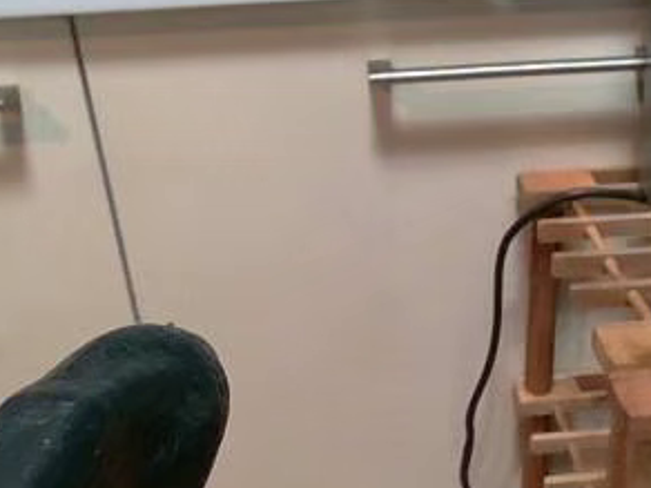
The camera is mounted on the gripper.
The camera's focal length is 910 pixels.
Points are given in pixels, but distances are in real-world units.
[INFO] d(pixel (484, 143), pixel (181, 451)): 0.555m
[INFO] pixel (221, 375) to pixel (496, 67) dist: 0.520m
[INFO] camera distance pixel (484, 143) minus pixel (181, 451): 0.533m
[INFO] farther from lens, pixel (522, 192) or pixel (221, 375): Pixel (522, 192)
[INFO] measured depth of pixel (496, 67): 0.590m
